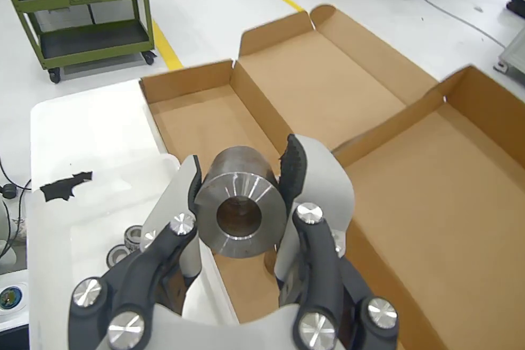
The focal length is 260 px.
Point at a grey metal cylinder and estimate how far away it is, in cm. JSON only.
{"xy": [242, 210], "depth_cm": 11.0}
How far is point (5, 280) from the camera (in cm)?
55.1
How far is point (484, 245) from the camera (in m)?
0.271
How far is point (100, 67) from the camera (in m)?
1.550
